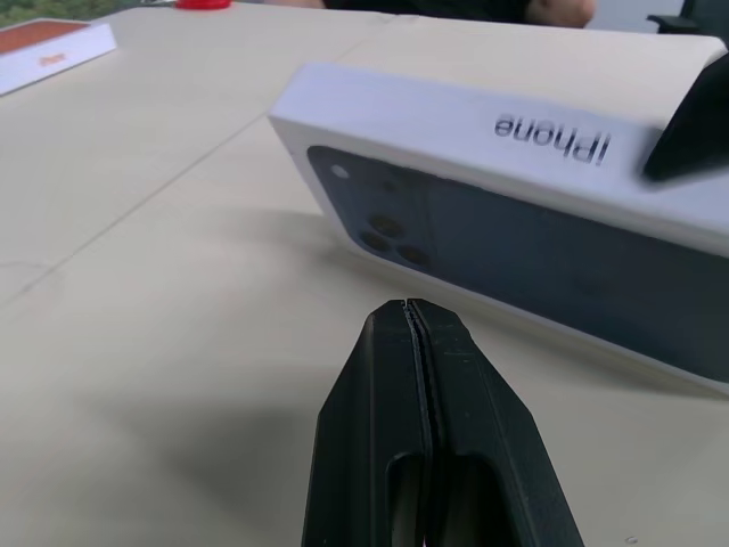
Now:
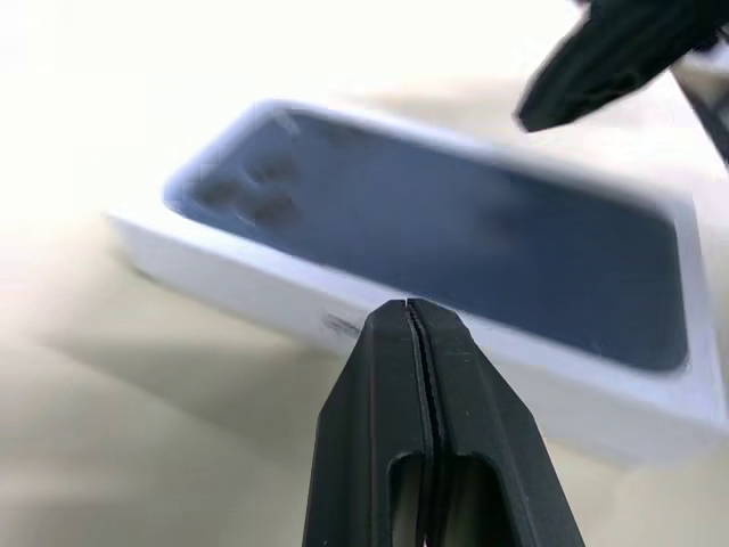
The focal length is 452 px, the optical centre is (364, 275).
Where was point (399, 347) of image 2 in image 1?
on the gripper
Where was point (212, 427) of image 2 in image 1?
[409, 274]
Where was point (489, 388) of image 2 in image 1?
on the gripper
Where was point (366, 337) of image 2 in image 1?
on the gripper
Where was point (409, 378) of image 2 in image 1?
on the gripper
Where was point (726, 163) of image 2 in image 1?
out of view
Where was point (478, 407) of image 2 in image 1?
on the gripper
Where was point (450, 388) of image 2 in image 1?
on the gripper
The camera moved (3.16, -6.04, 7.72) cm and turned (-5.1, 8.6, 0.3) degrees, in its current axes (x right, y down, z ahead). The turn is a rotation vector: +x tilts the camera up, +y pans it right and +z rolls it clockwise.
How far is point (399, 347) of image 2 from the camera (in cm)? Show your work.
Same point in image 1: it moves with the camera, so can't triangulate
Depth ≈ 7.3 cm
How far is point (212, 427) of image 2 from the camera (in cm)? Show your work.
Same point in image 1: (409, 274)
Lens distortion: small
Corrected for the turn = (409, 274) rotated by (5.1, -8.6, -0.3) degrees = (341, 234)
Parallax in y = 234 − 427 = -193 px
Pixels from centre = 234 − 275 = -41 px
Depth = (focal length × move down − pixels from centre × move ahead) ÷ parallax = (452 × (-6.04) − (-41) × 7.72) ÷ (-193) = (-2730.08 − (-316.52)) ÷ (-193) = -2413.56 ÷ (-193) = 12.5 cm
